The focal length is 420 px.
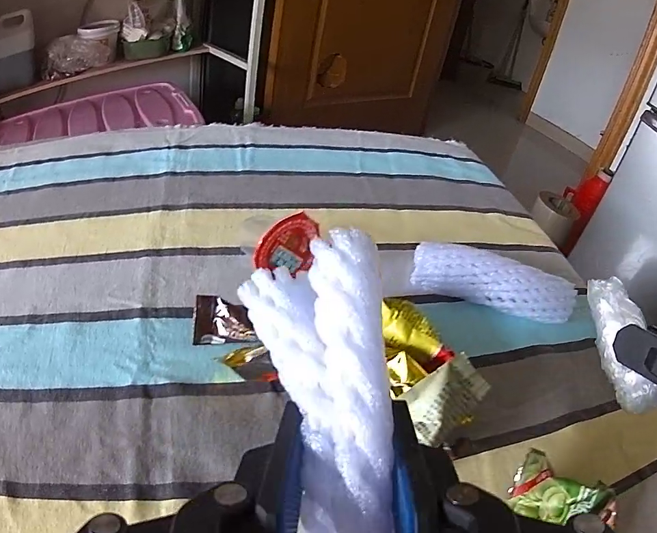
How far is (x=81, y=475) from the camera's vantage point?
14.4 cm

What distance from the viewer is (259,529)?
6.5 cm

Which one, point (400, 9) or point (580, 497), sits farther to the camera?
point (400, 9)

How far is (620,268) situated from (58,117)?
132.4 cm

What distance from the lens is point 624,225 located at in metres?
0.702

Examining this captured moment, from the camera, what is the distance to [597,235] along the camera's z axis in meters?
0.766

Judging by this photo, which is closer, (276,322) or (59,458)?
(276,322)

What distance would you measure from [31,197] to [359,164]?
296 mm

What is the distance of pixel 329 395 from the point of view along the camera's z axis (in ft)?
0.311

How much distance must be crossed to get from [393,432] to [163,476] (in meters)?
0.115

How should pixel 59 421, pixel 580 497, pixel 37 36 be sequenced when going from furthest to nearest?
pixel 37 36 > pixel 59 421 > pixel 580 497

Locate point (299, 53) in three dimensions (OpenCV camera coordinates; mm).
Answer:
(-90, -643, 1150)

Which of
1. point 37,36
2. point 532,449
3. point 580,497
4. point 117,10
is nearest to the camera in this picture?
point 580,497

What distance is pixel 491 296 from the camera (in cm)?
25.3

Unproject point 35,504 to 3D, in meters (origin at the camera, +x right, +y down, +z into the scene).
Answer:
(-0.130, 0.099, 0.128)

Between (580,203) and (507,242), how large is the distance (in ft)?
3.240

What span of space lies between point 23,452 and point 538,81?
281.5 centimetres

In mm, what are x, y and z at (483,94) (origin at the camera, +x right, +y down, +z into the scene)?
(1099, -1263, 2716)

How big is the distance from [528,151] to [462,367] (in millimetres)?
2177

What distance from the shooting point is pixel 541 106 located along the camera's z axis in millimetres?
2264

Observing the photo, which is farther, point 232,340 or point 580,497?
point 232,340

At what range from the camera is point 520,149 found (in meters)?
1.983

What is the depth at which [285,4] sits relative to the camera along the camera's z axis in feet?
3.300
